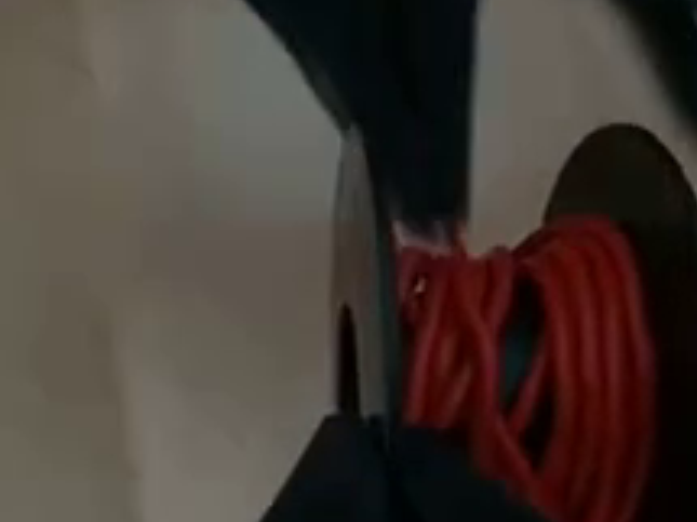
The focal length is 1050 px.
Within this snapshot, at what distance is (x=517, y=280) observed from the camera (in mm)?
131

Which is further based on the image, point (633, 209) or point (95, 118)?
point (95, 118)

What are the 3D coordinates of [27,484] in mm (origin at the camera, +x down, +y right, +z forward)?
(46, -66, 211)

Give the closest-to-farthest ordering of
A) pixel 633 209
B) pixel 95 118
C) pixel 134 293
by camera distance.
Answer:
1. pixel 633 209
2. pixel 134 293
3. pixel 95 118

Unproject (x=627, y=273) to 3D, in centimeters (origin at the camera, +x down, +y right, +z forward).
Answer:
(0.2, 3.4, 12.9)

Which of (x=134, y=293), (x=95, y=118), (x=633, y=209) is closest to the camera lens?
(x=633, y=209)

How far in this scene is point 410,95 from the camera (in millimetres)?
191

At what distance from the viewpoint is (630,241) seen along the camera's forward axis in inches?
5.26

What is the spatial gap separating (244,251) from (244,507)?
6.2 centimetres

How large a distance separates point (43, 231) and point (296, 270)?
61mm

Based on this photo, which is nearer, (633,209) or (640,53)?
(633,209)

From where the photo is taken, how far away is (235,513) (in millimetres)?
207

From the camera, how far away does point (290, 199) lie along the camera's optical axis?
0.822 feet

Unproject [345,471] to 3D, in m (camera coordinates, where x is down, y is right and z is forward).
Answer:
(0.018, 0.000, 0.091)

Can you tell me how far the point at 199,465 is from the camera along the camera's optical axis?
0.698ft

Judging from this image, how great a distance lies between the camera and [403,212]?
0.203m

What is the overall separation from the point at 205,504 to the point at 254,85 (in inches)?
4.43

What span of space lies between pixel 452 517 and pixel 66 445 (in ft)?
0.491

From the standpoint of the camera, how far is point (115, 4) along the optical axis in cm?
28.7

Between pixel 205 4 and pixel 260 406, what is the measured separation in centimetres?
12.2

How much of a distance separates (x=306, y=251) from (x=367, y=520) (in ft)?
0.535

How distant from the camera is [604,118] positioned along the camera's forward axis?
0.263 m

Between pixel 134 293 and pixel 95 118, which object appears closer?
pixel 134 293
